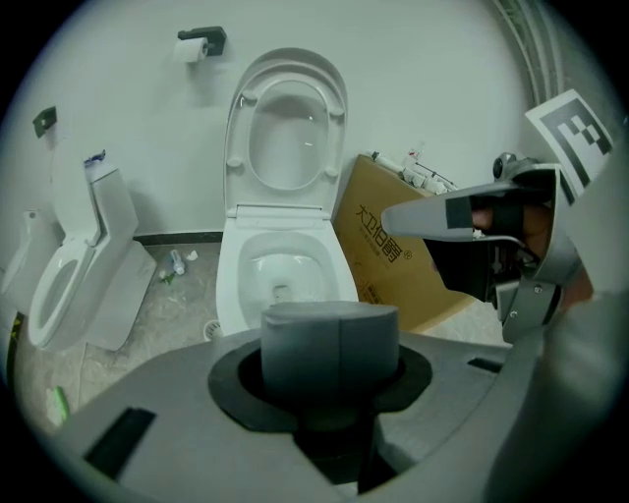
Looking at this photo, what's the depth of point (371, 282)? 66.9cm
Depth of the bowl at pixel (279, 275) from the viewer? 58.8cm
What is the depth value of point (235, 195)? 42.9cm
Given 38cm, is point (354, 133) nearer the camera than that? No
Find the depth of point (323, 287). 48.7cm
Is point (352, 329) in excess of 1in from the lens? Yes
